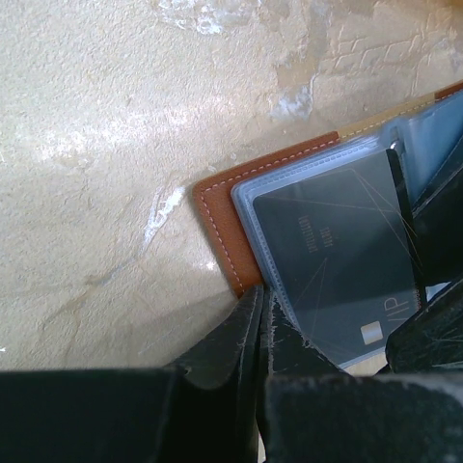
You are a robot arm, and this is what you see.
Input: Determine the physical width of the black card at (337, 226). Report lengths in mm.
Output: Probably around 53 mm.
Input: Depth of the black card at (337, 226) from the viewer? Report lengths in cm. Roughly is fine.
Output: Its depth is about 14 cm.
